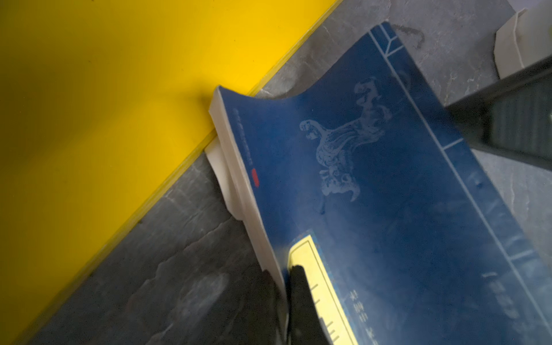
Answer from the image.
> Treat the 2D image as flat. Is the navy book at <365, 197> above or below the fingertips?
above
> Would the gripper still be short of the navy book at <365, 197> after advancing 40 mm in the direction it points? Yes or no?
no
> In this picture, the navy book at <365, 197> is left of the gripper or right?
right
